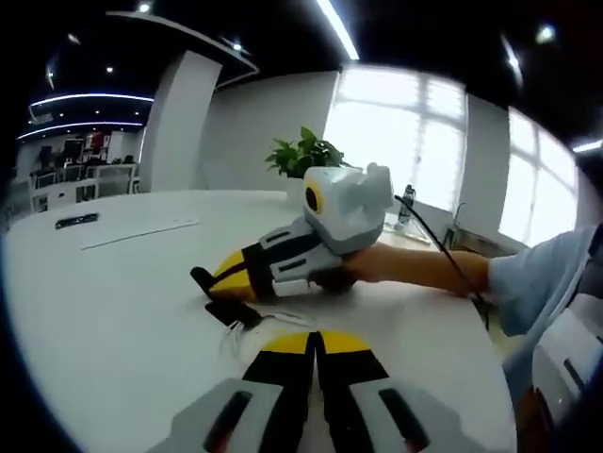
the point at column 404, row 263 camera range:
23.1 centimeters.
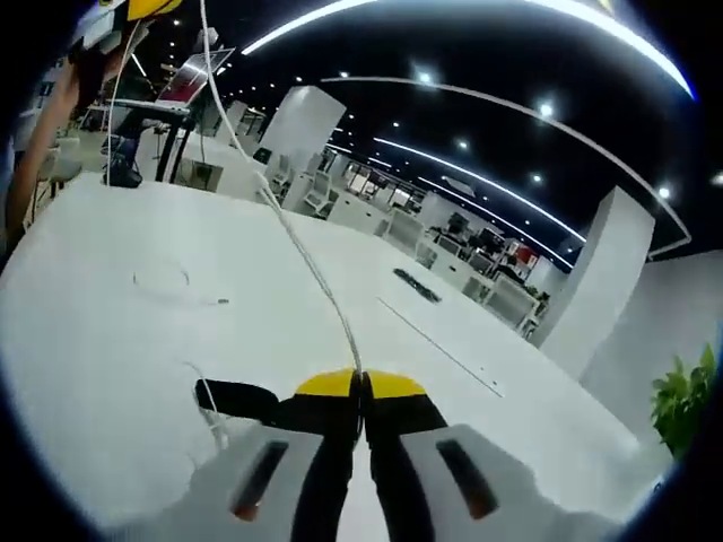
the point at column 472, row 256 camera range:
397.8 centimeters.
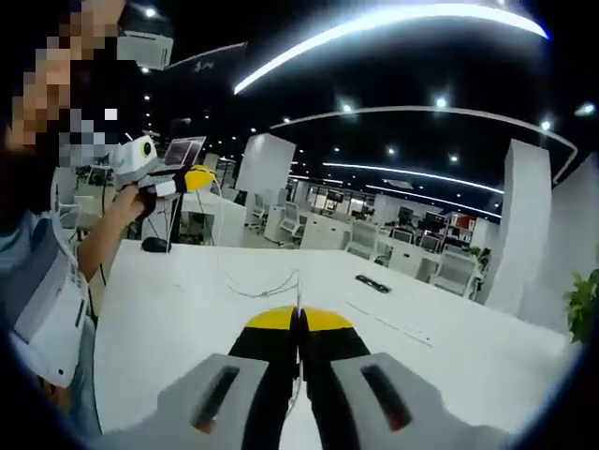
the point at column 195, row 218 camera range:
227.1 centimeters.
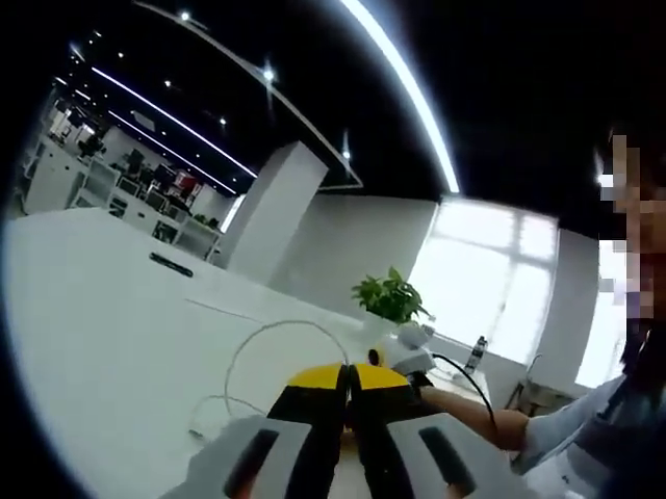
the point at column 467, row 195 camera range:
235.8 centimeters.
